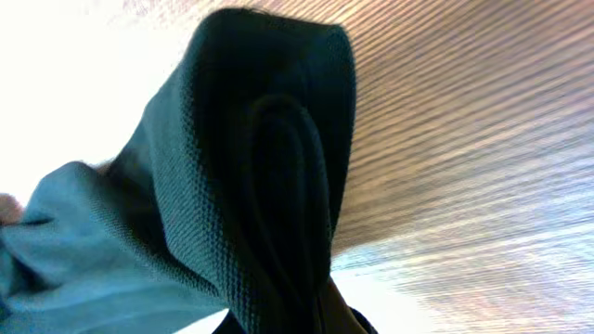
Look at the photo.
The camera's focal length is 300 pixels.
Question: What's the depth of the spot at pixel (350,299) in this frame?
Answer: Approximately 15.3 cm.

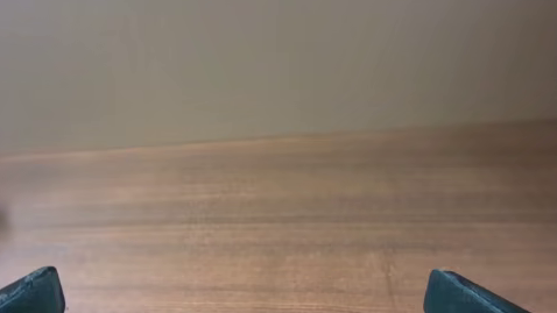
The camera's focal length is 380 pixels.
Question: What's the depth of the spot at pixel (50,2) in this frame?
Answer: Approximately 53.9 cm.

